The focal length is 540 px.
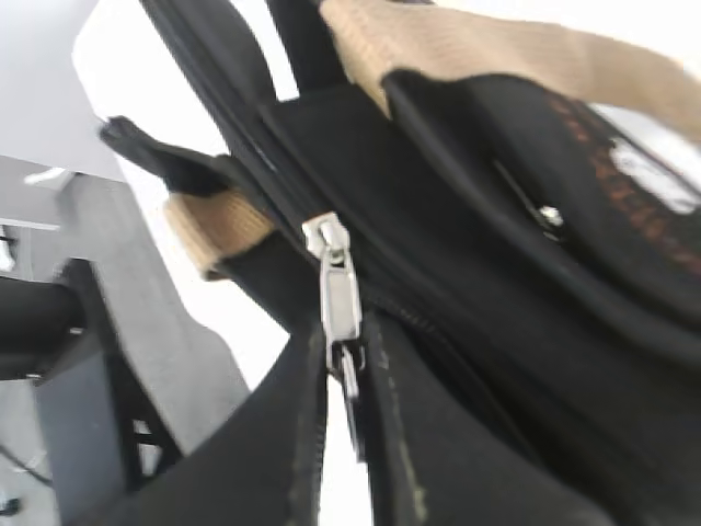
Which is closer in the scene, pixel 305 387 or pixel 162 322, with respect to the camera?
pixel 305 387

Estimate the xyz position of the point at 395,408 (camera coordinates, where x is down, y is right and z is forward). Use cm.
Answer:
(2.5, 0.6, 8.0)

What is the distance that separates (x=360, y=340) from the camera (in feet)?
0.36

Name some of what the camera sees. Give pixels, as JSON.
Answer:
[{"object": "zipper", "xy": [334, 289]}]

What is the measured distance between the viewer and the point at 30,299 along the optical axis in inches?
18.82

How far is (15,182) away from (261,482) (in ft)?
7.57

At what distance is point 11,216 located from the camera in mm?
2007

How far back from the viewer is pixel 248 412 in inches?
3.11

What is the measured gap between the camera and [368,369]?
0.327 ft

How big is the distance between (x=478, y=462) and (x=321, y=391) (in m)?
0.03

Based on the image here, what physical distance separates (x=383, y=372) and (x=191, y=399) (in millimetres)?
1584

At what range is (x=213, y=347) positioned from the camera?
4.940 ft

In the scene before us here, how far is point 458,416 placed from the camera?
0.257ft

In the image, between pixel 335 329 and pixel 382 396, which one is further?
pixel 335 329

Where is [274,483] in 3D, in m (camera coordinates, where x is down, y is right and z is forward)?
(0.027, -0.009, 0.061)

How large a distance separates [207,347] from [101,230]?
2.207ft

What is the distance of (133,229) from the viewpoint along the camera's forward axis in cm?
176.2

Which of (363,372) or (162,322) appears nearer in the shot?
(363,372)
